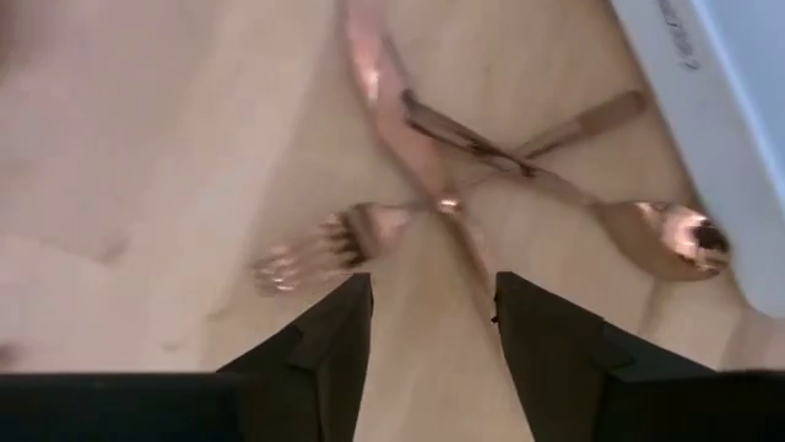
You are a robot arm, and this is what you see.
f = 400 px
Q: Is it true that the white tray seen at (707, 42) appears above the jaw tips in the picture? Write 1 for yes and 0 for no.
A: 1
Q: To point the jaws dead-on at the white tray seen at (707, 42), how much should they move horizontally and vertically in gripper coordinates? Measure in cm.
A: right: 10.5 / up: 6.9
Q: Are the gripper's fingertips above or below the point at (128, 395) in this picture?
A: above
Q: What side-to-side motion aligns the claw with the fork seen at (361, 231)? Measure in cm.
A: left: 2.5
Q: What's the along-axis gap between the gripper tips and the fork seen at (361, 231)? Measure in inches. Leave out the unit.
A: 2.6
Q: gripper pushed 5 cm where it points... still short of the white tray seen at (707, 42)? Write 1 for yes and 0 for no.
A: 1
